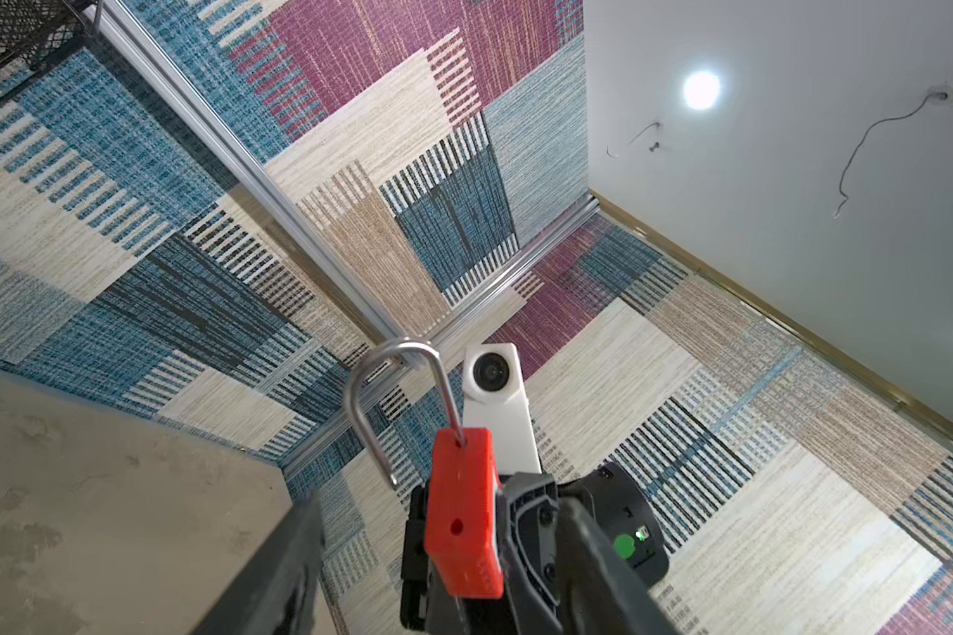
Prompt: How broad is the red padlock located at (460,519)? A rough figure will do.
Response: From the image, the width of the red padlock located at (460,519) is estimated at 2 cm.

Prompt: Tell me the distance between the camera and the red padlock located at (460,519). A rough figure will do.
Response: The distance from the camera to the red padlock located at (460,519) is 13 cm.

